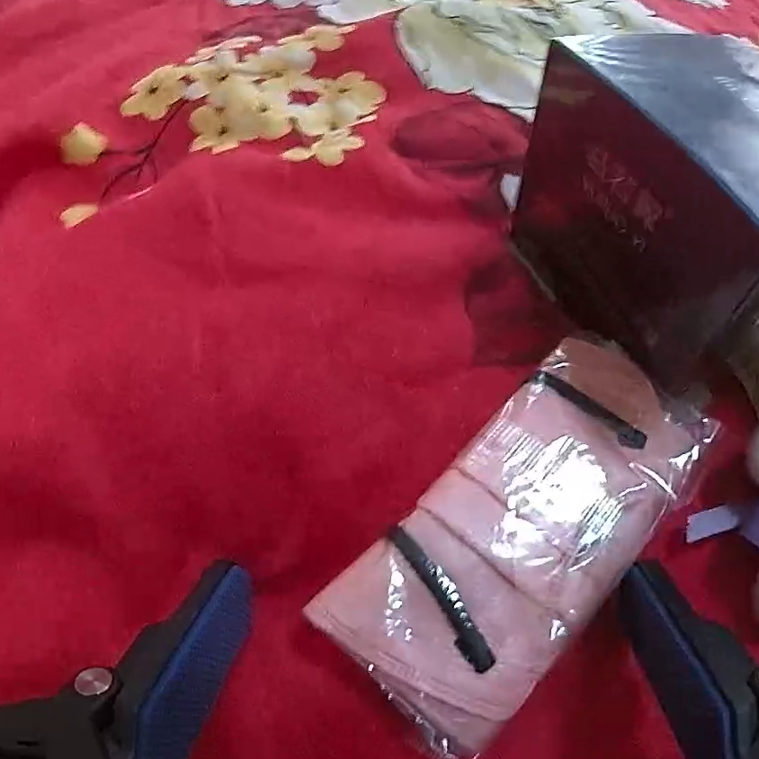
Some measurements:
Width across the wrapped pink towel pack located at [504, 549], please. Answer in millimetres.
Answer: 43 millimetres
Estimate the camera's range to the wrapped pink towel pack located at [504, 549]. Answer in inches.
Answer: 4.2 inches
